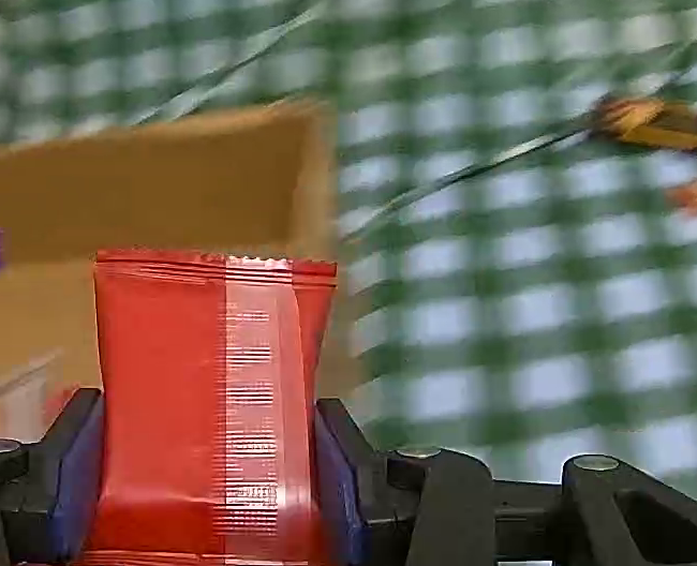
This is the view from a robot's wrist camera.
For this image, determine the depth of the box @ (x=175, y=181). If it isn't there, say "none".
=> about 51.7 cm
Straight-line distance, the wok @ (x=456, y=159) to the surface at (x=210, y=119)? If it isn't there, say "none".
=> none
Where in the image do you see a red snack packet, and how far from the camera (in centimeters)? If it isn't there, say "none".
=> (x=212, y=408), 13.4 cm
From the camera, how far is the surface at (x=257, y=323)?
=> about 14.6 cm
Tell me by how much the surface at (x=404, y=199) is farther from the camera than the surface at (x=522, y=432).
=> about 16.6 cm
